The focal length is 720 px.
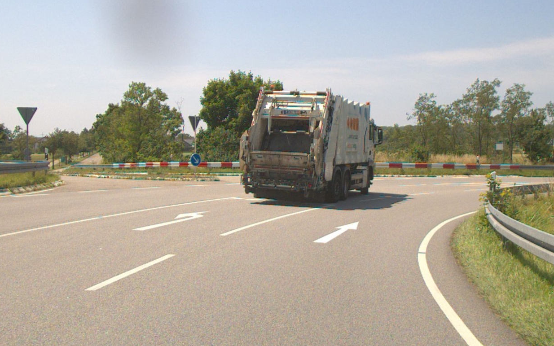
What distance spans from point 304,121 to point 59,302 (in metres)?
17.1

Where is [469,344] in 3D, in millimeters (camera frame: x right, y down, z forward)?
(1649, 1399, 6223)

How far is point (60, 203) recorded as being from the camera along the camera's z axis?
1971cm

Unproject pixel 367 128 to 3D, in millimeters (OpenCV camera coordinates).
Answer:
(3528, -1660, 28429)

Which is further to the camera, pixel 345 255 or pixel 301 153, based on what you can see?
pixel 301 153

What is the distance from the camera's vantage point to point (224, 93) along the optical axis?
218ft

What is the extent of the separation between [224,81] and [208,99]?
210 cm

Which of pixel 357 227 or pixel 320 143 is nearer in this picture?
pixel 357 227

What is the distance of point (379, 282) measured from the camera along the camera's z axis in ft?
29.6

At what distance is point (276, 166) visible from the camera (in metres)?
22.5

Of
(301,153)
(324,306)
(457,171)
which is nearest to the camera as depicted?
(324,306)

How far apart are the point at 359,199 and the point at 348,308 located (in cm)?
1855

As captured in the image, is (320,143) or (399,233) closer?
(399,233)

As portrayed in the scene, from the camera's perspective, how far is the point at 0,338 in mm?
6015

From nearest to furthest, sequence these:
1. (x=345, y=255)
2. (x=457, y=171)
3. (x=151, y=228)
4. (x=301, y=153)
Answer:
1. (x=345, y=255)
2. (x=151, y=228)
3. (x=301, y=153)
4. (x=457, y=171)

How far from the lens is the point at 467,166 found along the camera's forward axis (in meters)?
50.5

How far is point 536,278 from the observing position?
822cm

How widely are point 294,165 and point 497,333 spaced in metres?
15.8

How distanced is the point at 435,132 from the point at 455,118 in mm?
2545

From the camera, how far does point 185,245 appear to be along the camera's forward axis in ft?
39.9

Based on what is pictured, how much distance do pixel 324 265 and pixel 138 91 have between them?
67.2m

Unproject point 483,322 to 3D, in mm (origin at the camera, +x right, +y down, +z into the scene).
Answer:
(1963, 1361, 6920)

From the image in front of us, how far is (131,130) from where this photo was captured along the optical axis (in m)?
75.4
